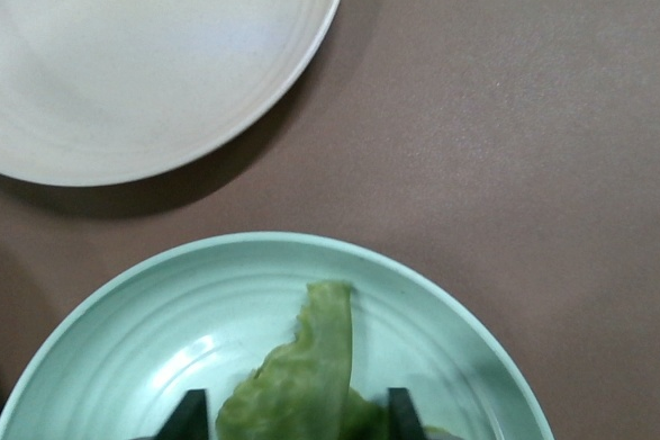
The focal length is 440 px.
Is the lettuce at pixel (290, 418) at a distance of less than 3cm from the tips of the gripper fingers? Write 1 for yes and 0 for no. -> 1
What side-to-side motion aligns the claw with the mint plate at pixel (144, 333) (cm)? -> left by 5.4cm
